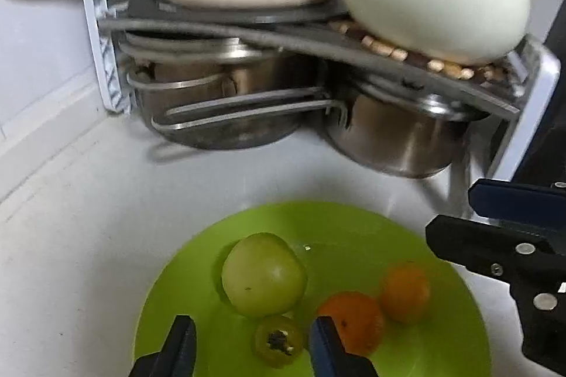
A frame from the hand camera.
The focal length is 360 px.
[request] Is the breadth of the large green fruit at (261,274) smaller than 2 centimetres? Yes or no?
[reply] no
[request] How far does the large green fruit at (261,274) lie from the point of view of this shot? Round it. Spell it out.
[reply] twenty centimetres
